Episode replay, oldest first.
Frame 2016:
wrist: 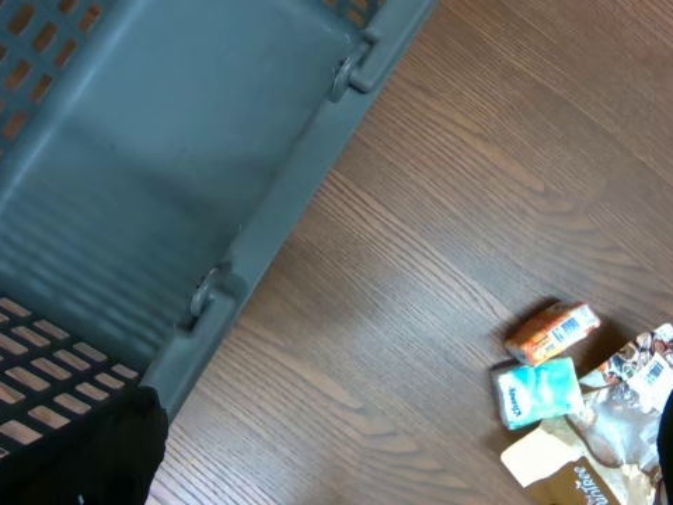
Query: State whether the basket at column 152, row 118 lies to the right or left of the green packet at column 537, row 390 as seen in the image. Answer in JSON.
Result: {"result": "left"}
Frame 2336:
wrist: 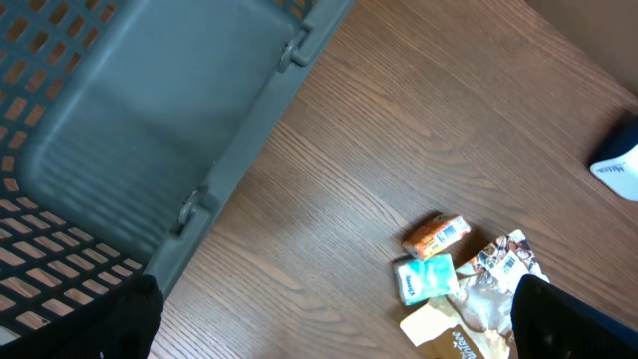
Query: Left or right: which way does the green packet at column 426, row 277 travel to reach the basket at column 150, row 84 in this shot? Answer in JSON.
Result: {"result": "left"}
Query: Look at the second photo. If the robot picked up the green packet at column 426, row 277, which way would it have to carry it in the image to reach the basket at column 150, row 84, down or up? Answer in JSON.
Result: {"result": "up"}
